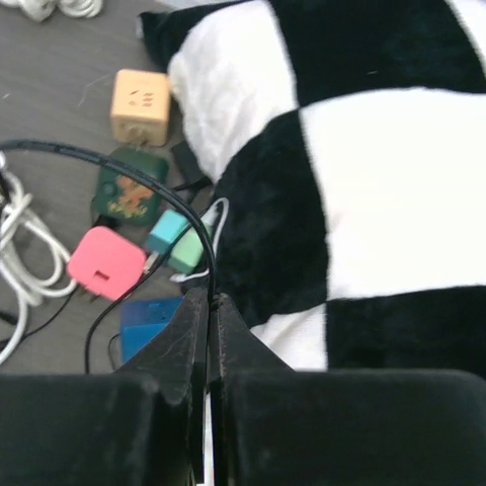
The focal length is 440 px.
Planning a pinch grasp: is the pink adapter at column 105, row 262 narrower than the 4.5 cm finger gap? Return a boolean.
false
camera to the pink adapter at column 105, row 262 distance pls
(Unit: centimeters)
That's 41.3 cm.
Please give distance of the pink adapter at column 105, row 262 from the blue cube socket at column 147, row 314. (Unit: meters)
Roughly 0.074 m in a straight line.
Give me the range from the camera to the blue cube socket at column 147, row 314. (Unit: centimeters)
I'd say 37.4 cm.
